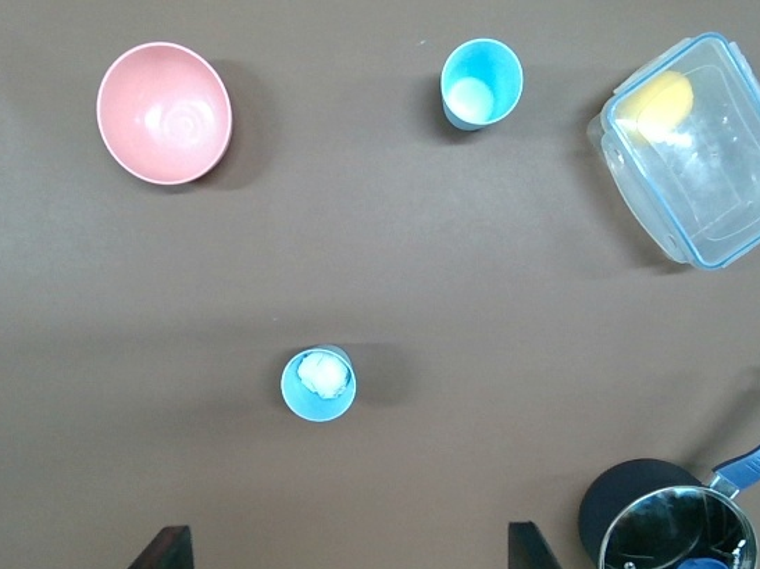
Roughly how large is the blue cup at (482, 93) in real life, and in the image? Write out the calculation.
Actual size ≈ 8.5 cm
Edges: (482, 39), (482, 126)
Size in pixels = 126 − 39 = 87 px
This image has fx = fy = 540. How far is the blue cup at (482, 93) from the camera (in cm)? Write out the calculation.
Depth = focal length × actual size ÷ size in pixels = 540 × 8.5 ÷ 87 = 52.8 cm
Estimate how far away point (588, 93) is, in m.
0.57
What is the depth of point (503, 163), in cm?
58.7
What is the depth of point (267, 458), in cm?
65.3
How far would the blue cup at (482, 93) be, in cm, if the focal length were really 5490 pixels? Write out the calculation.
Depth = focal length × actual size ÷ size in pixels = 5490 × 8.5 ÷ 87 = 536.4 cm
